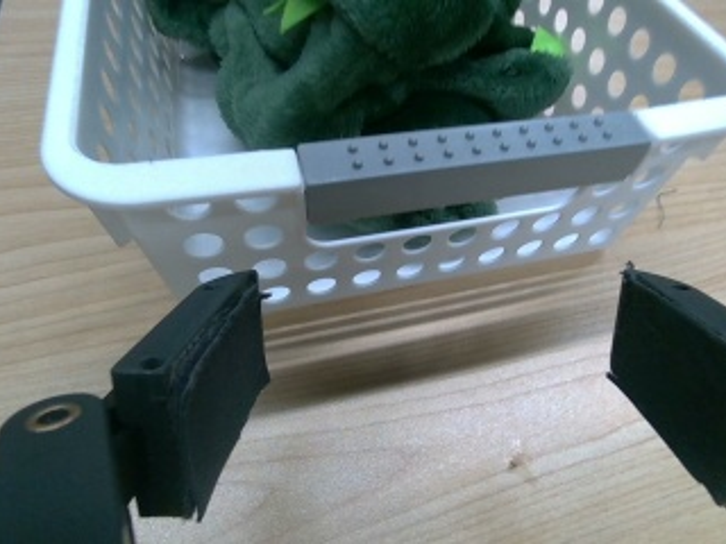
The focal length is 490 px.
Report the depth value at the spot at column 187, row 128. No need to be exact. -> about 21 cm
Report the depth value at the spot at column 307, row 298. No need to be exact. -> about 16 cm
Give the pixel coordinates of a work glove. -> This image doesn't seem to have a work glove in it.
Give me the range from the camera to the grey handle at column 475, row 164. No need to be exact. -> about 10 cm
